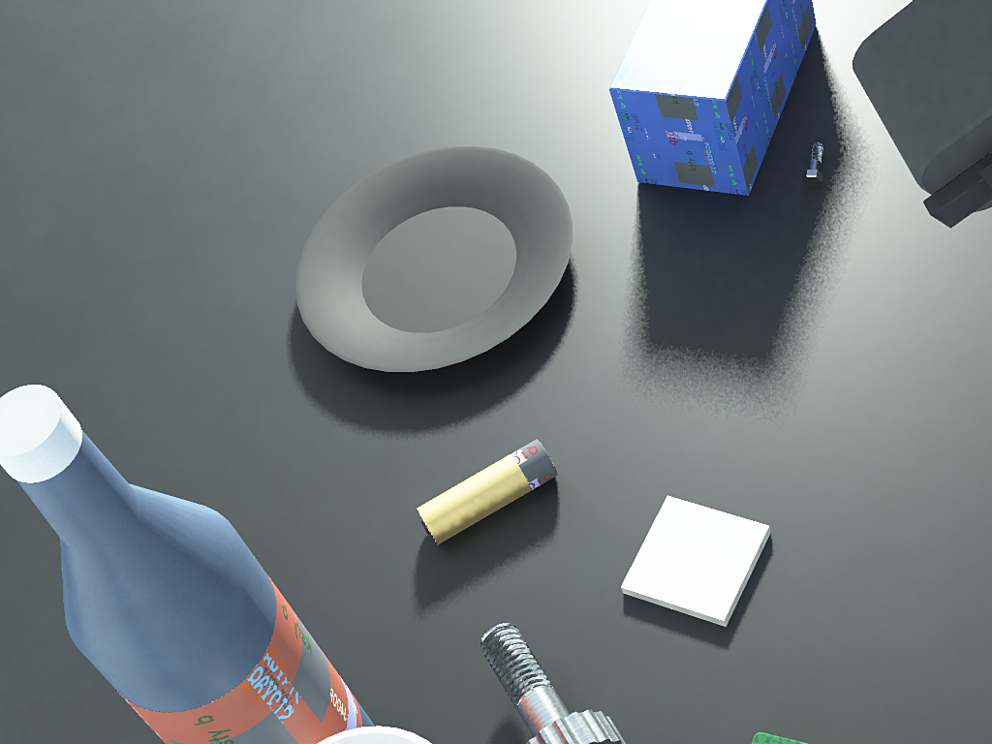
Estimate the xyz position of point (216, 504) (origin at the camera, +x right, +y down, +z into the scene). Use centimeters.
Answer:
(-14.8, 7.0, 99.8)

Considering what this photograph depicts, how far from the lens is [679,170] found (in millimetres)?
1029

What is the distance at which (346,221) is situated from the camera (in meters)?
1.077

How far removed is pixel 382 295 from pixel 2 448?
0.420m

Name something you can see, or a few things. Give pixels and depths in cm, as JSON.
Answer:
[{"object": "bottle", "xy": [170, 597], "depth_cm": 70.8}, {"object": "tile", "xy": [696, 560], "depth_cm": 89.4}]

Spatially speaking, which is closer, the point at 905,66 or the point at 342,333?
the point at 905,66

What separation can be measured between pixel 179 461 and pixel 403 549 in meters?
0.150

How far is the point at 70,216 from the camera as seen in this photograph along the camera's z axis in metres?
1.160

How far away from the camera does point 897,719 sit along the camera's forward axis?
0.827 m

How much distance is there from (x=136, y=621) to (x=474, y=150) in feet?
1.470

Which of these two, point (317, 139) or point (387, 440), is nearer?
point (387, 440)

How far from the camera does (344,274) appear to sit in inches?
41.69

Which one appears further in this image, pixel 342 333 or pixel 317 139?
pixel 317 139

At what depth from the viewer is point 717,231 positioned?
1.017 metres

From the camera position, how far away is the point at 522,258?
3.393 feet

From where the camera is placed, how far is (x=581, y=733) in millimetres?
812

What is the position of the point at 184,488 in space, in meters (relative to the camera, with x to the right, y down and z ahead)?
(-0.167, 0.062, 1.010)

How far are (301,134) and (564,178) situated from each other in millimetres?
179
